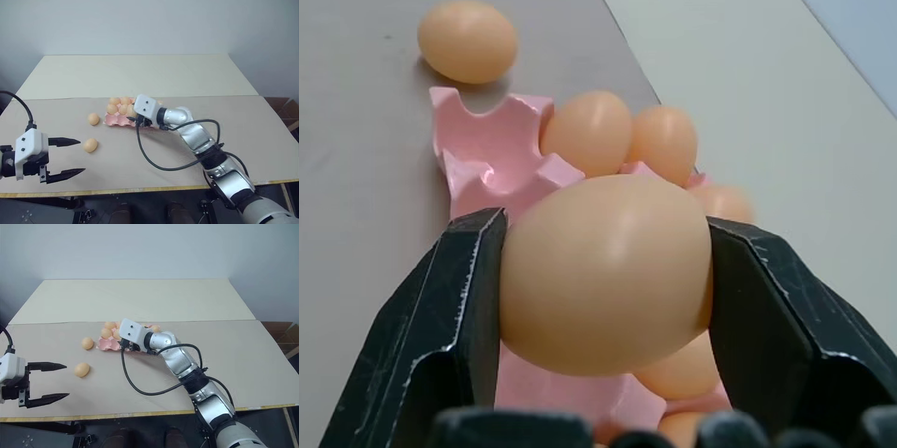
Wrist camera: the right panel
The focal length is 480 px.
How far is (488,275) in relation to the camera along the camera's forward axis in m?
0.080

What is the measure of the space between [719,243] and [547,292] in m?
0.033

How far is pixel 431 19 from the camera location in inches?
8.33

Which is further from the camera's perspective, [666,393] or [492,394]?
[666,393]

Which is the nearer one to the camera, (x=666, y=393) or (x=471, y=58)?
(x=666, y=393)

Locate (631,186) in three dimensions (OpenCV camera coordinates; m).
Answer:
(0.006, -0.007, 0.093)

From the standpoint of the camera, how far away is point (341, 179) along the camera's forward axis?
181 millimetres

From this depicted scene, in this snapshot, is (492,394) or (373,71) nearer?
(492,394)

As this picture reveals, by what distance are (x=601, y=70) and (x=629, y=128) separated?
0.340ft

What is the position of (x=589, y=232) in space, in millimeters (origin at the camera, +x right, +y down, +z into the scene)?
(-1, 1, 84)

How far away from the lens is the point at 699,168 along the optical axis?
1.010 feet

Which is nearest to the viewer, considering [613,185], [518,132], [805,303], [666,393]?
[805,303]

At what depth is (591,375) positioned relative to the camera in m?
0.088

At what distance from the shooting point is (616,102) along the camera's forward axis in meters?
0.224

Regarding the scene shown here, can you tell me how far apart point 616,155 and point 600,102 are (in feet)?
0.085

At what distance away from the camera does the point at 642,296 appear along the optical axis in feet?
0.269

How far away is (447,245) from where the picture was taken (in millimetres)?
77

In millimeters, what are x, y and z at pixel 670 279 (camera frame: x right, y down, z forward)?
(12, 10, 84)

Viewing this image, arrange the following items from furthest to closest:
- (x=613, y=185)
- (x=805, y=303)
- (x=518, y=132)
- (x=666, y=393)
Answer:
(x=518, y=132), (x=666, y=393), (x=613, y=185), (x=805, y=303)

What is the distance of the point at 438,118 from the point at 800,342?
165 mm

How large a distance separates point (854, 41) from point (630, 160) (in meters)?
0.465

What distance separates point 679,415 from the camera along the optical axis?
6.33 inches
